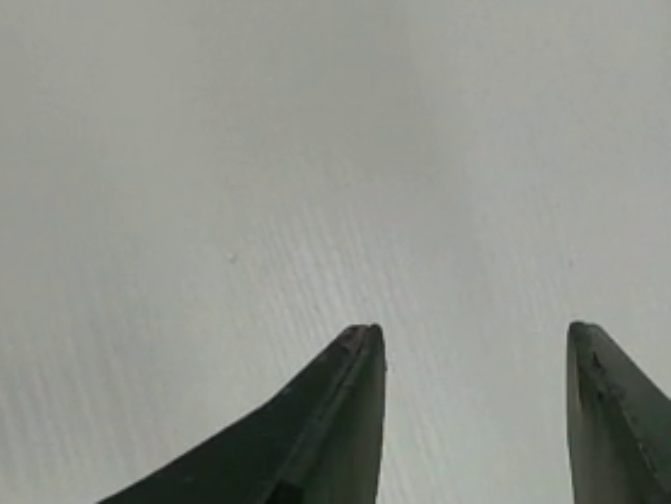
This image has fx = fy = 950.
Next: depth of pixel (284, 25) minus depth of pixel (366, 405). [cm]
22.2 cm.
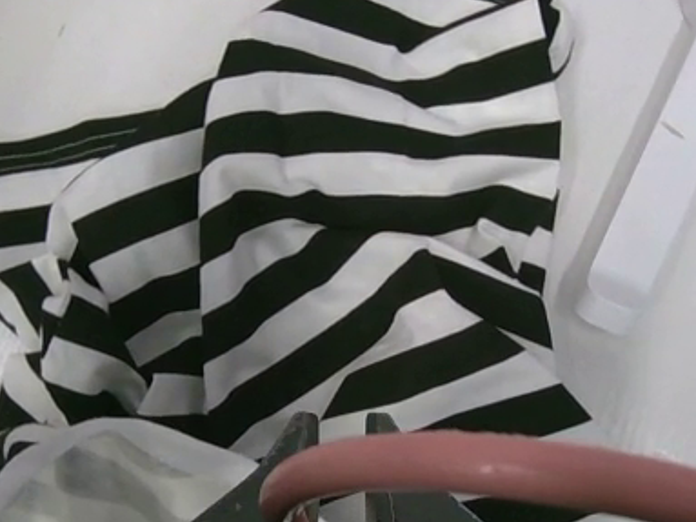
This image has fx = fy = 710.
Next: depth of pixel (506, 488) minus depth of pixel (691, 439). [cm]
-25.6 cm.
